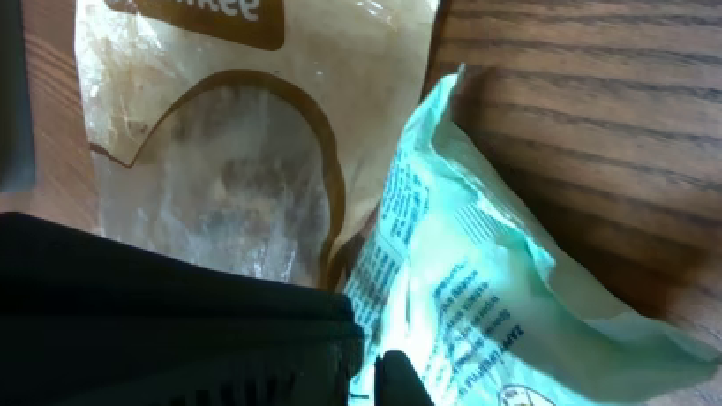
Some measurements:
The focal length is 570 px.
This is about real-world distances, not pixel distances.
pixel x=119, y=353 distance from pixel x=549, y=398: 7.4 centimetres
viewer distance to pixel x=41, y=161: 40.9 centimetres
pixel x=664, y=226 distance from lens: 11.6 centimetres
true distance pixel x=611, y=311 to pixel x=664, y=226: 3.3 centimetres
